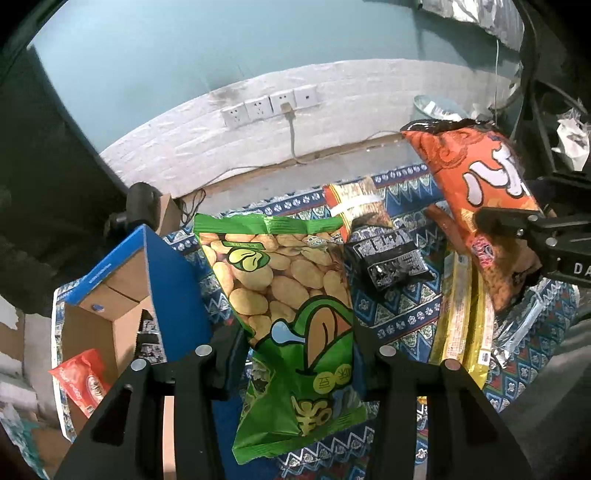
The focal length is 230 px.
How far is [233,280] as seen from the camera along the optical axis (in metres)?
0.090

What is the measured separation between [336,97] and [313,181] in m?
0.344

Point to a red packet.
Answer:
(79,379)

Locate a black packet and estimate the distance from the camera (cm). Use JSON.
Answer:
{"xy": [391, 258], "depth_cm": 25.2}

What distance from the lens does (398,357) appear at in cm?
6.9

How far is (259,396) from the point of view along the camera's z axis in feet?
0.275

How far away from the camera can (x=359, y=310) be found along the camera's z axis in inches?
10.11

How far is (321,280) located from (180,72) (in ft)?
2.450

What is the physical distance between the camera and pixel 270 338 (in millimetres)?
83

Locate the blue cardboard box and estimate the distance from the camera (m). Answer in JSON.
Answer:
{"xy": [174, 291], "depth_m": 0.216}

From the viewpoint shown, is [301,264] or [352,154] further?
[352,154]

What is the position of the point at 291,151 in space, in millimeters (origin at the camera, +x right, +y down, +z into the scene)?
(-12, -394, 854)

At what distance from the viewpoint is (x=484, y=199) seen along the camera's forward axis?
0.353 ft

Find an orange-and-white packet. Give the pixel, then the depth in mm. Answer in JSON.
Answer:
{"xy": [362, 206], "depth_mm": 256}

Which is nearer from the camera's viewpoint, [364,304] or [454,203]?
[454,203]

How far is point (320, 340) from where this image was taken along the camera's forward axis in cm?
8.3

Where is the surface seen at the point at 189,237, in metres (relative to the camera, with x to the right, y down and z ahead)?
(-0.164, -0.017, 0.329)

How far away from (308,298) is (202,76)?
74.2cm

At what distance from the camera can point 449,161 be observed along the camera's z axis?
0.410ft

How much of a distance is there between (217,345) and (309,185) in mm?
816

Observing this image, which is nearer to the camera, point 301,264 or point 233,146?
point 301,264
